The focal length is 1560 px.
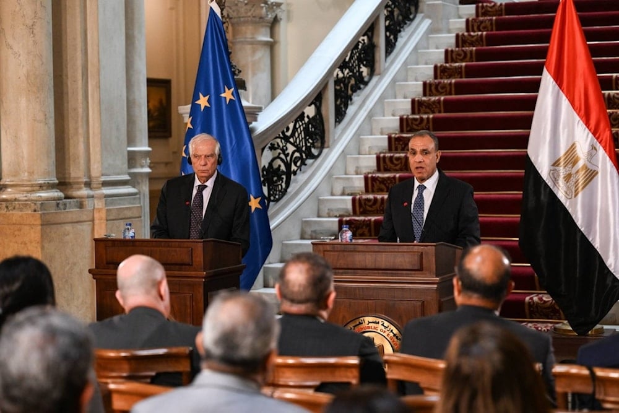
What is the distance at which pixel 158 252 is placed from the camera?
809 centimetres

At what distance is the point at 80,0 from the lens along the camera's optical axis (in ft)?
35.9

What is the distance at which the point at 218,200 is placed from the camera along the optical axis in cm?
883

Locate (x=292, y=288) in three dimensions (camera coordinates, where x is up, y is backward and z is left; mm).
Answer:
(-276, -5235, 57)

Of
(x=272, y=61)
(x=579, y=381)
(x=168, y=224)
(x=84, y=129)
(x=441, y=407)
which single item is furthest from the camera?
(x=272, y=61)

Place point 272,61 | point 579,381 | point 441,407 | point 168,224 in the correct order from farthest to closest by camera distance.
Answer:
point 272,61 > point 168,224 > point 579,381 > point 441,407

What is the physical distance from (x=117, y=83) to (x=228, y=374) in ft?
25.8

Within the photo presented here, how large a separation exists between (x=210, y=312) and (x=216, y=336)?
0.08 m

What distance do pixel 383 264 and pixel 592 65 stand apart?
2.80 metres

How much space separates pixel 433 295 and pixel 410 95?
7.75 m

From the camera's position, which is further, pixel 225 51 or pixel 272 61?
pixel 272 61

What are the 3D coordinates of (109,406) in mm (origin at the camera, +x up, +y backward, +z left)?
(-693, -5413, 694)

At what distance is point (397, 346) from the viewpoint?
7576mm

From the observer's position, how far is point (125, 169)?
11344 millimetres

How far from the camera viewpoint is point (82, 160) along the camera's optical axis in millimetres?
10886

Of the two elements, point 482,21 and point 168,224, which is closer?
point 168,224

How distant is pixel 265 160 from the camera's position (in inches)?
513

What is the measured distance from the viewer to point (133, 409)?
3731 millimetres

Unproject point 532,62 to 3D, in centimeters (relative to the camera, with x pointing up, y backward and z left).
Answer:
(139, -1504, -215)

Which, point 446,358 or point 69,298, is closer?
point 446,358

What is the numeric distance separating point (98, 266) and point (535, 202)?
295 centimetres

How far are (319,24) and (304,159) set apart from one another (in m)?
6.86

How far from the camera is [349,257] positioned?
7.88 m
